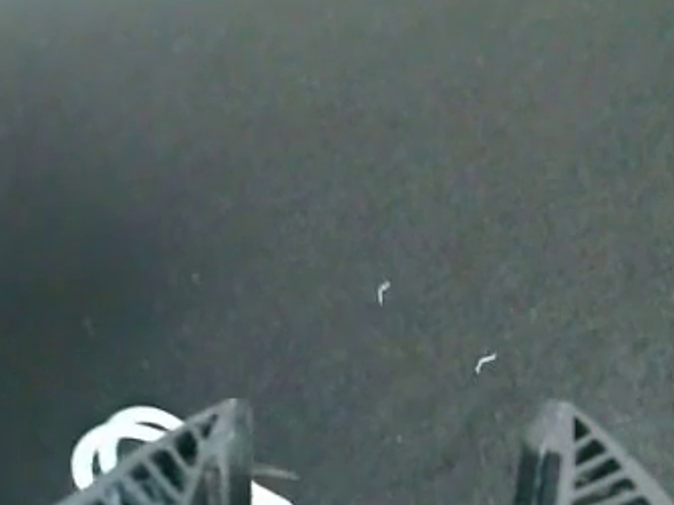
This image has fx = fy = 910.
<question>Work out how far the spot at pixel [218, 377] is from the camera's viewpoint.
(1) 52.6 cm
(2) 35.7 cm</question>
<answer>2</answer>
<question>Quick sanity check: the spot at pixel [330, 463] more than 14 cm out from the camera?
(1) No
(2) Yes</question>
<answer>2</answer>
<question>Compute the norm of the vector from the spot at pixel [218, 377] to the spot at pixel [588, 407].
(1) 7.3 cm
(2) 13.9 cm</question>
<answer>2</answer>
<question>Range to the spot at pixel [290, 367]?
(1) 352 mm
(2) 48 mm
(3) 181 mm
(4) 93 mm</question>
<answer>1</answer>
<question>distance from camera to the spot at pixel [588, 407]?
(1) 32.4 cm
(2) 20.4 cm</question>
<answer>1</answer>
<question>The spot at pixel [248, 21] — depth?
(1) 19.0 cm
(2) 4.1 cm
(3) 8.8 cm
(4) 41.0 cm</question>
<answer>4</answer>
